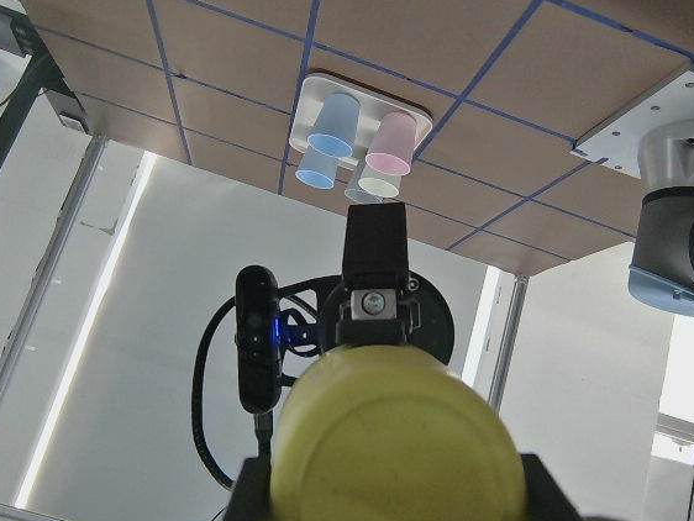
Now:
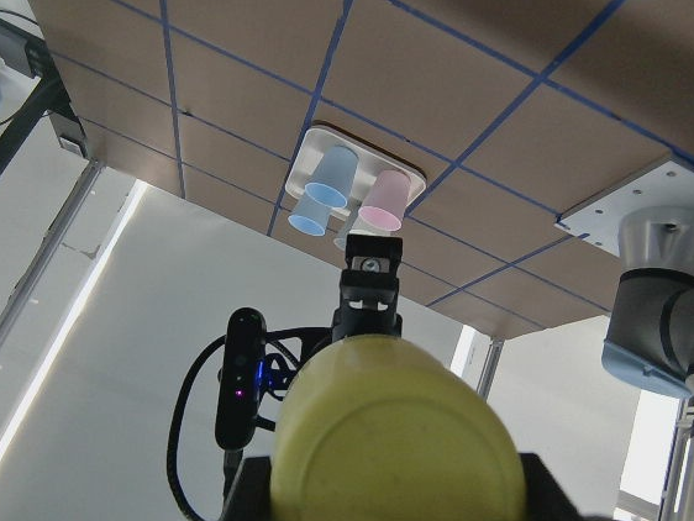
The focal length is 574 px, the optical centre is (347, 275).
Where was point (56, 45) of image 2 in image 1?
[38, 18]
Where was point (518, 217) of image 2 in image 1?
[531, 149]
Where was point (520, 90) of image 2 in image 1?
[521, 11]
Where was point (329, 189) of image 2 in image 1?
[332, 139]
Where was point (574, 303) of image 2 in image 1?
[598, 231]
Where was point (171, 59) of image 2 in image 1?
[155, 20]
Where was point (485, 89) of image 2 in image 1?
[484, 14]
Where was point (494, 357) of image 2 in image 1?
[520, 295]
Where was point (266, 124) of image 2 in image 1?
[261, 78]
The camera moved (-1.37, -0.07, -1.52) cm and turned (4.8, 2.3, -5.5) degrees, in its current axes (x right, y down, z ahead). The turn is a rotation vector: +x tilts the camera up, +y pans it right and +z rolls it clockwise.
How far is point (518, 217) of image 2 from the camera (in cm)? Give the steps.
Match in image 1: (531, 149)
Lens distortion: small
Without the rotation = (531, 149) rotated by (-4.8, -2.3, 5.5) degrees = (512, 216)
Disparity in x = 512 - 518 = -6 px, too small to triangulate
Depth by eye ≈ 97.3 cm
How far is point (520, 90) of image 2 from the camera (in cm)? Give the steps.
Match in image 1: (521, 11)
Lens distortion: small
Without the rotation = (521, 11) rotated by (-4.8, -2.3, 5.5) degrees = (512, 86)
Disparity in x = 512 - 520 = -8 px, too small to triangulate
Depth by eye ≈ 69.6 cm
